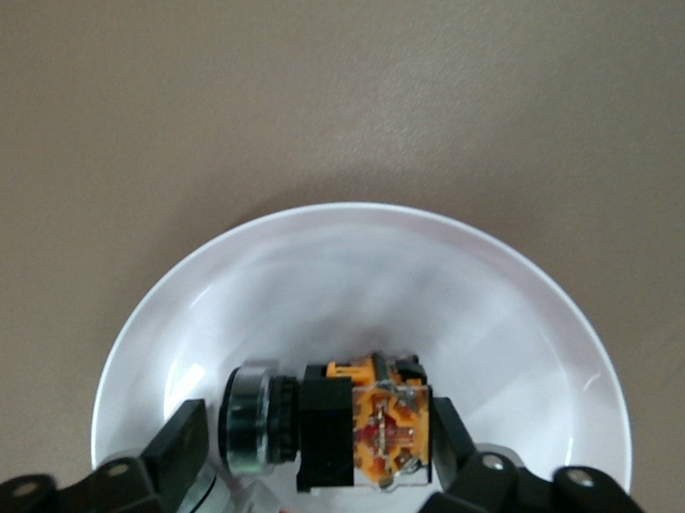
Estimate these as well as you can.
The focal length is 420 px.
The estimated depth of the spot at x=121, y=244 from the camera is 156 mm.
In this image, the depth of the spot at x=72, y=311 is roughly 161 mm.
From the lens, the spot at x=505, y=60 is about 142 mm away.
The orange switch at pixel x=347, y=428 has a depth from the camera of 132 mm.
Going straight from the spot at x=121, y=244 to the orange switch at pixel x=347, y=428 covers 107 mm.
